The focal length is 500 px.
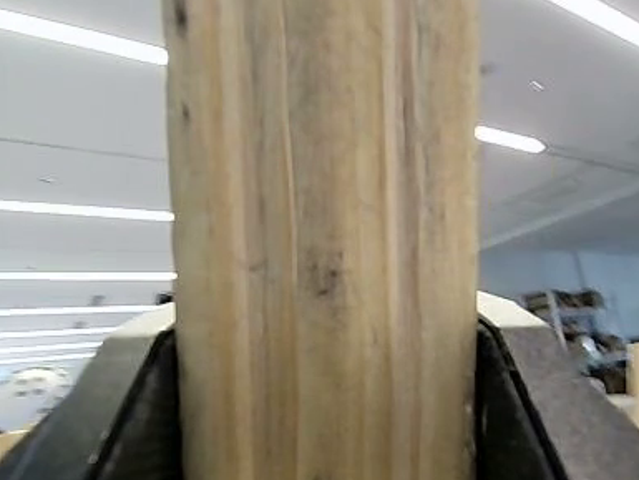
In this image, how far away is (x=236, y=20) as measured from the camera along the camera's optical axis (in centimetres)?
7.5

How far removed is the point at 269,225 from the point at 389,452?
0.04 meters

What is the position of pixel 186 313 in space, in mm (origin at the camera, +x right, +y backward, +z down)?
(-19, -73, 11)

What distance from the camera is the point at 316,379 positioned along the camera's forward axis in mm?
70

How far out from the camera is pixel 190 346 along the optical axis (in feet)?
0.24

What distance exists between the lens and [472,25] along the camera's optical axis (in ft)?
0.26

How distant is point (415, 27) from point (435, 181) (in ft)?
0.07

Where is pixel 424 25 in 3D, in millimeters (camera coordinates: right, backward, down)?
(15, -76, -31)

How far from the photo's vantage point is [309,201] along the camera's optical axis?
72mm

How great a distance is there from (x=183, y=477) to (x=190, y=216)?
0.129 ft

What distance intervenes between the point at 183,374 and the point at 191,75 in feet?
0.14

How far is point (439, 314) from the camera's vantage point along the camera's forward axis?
73mm

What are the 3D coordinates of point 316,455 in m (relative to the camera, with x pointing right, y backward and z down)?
(0.000, -0.071, 0.031)

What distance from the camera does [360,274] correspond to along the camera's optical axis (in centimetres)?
7.1

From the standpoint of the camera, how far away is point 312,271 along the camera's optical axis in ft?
0.23

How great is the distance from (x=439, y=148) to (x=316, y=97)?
0.063 feet

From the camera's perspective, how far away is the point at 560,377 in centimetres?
6.5

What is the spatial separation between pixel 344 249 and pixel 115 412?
3.6 centimetres
